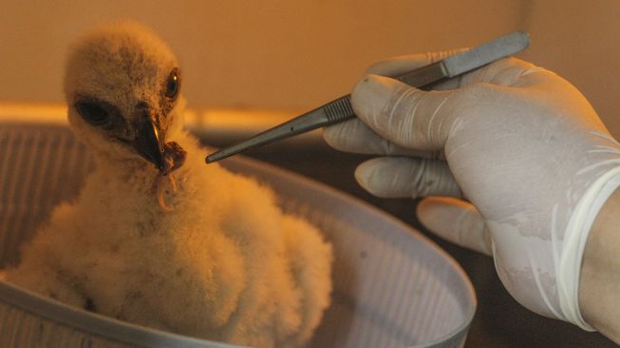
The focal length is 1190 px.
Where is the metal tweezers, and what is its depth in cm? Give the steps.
Location: (411, 80)
Opposite edges: (206, 160), (528, 37)
Size in the image = √((528 − 206)² + (160 − 37)²) = 345 px
True size ≈ 14.0 cm
Distance from the camera = focal length × true size / size in the image = 1190 × 14.0 / 345 = 48.3 cm
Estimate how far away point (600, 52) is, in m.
0.57
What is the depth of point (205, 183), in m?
0.51
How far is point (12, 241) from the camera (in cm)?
61.4
